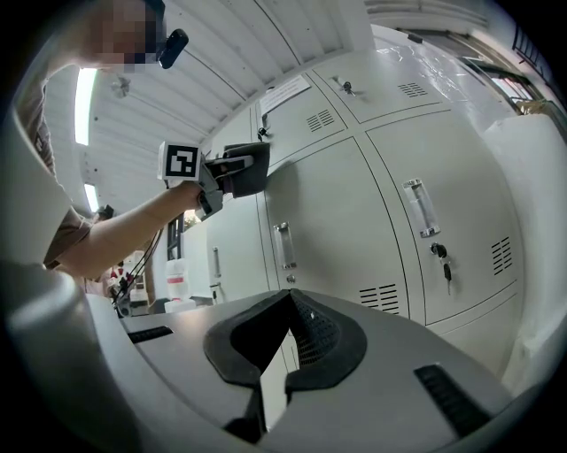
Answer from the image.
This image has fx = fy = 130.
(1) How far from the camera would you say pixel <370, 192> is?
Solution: Its depth is about 9.0 inches.
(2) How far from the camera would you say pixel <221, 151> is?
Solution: Its depth is about 21.3 inches.
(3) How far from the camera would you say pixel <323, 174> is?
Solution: Its depth is about 11.1 inches.
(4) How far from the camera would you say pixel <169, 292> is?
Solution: Its depth is about 41.6 inches.
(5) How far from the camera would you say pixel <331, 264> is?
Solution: Its depth is about 9.7 inches.
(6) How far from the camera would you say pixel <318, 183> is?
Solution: Its depth is about 11.2 inches.
